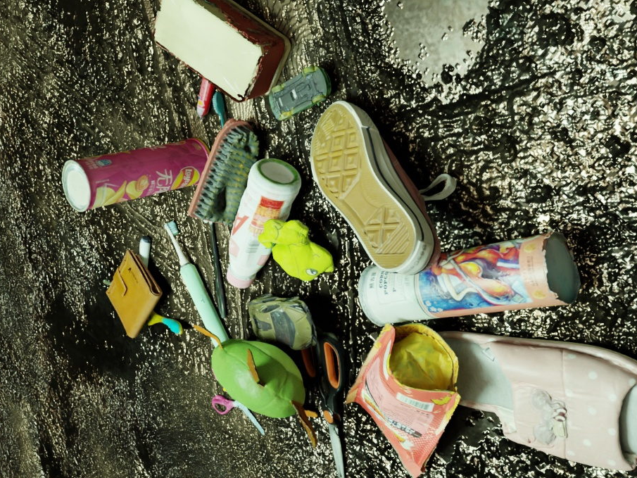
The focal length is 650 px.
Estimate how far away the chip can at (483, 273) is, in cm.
66.5
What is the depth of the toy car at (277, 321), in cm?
87.9
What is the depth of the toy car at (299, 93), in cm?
78.2
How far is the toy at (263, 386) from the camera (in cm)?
87.8
